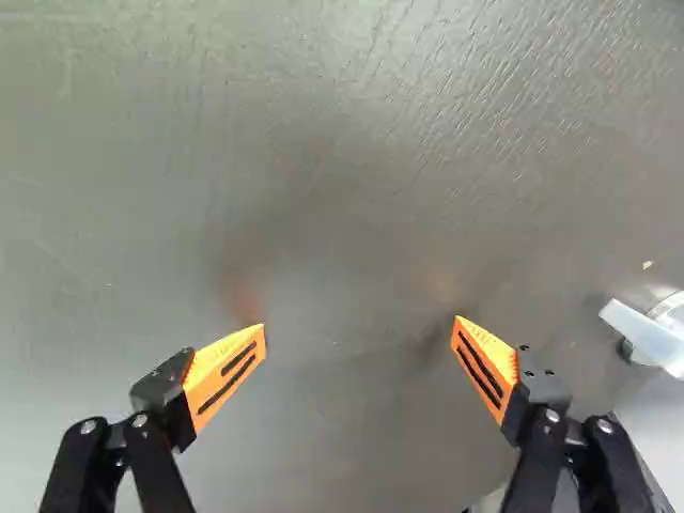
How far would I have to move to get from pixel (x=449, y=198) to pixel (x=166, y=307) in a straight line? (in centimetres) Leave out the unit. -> 19.7
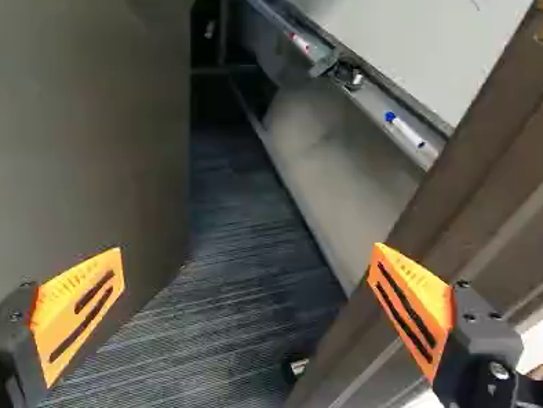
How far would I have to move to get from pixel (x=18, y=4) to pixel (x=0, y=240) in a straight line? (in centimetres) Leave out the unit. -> 36.2
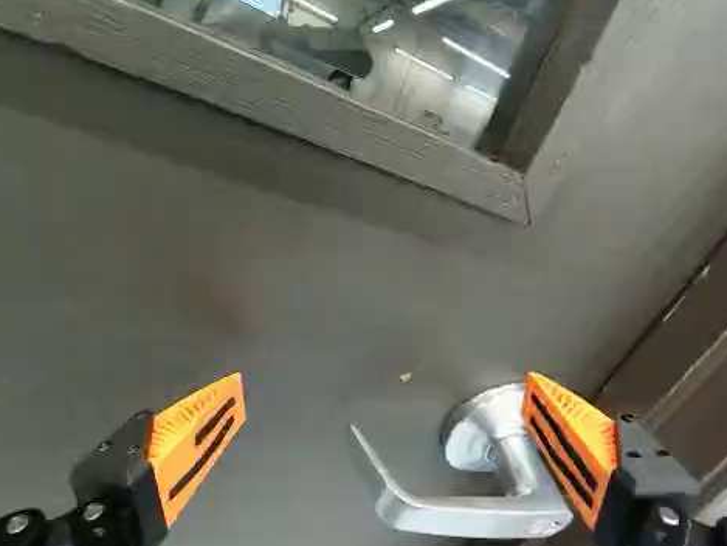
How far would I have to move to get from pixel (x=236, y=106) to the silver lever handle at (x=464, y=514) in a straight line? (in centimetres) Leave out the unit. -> 21.7
